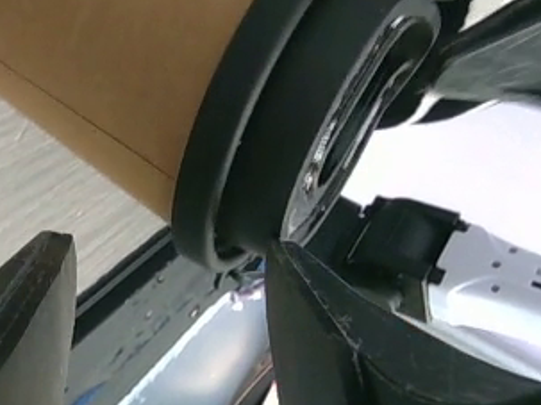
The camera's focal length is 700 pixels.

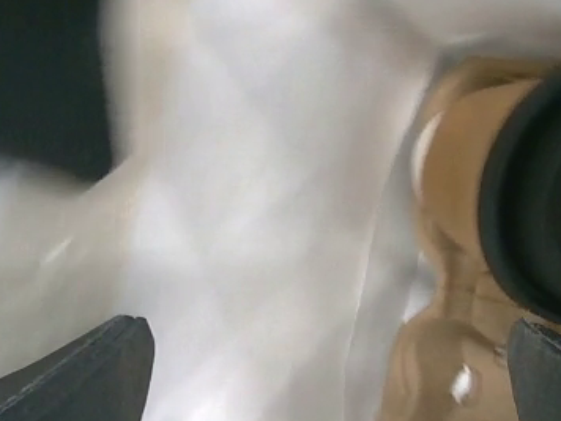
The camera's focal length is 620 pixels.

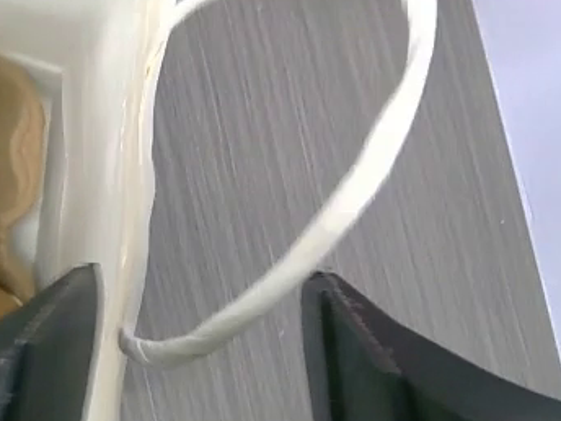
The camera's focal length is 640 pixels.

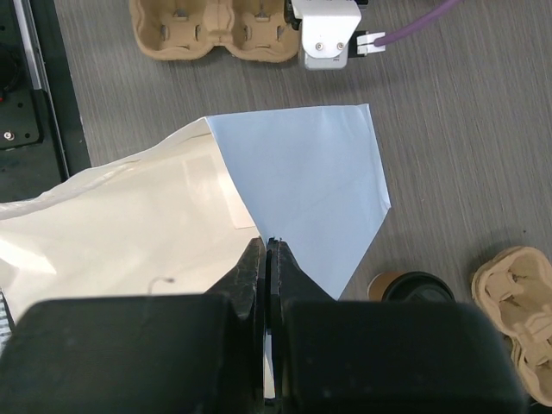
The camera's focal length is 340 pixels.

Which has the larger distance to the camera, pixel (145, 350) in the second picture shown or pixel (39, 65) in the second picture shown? Pixel (145, 350) in the second picture shown
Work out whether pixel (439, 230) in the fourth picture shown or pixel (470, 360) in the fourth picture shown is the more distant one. Pixel (439, 230) in the fourth picture shown
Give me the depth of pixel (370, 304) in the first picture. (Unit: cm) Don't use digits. Eleven centimetres
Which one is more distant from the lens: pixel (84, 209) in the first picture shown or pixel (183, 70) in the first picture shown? Pixel (84, 209) in the first picture shown
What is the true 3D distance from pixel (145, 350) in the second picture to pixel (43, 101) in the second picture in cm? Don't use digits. Seven centimetres
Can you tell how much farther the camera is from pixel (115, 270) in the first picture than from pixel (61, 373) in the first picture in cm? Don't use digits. Twenty-four centimetres
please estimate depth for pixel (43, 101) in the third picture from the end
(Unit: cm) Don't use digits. Ten centimetres
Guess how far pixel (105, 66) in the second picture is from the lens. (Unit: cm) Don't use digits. Eleven centimetres
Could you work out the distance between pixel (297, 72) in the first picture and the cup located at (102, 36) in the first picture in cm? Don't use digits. Four centimetres
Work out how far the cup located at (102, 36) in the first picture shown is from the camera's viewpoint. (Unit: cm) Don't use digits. Fourteen centimetres
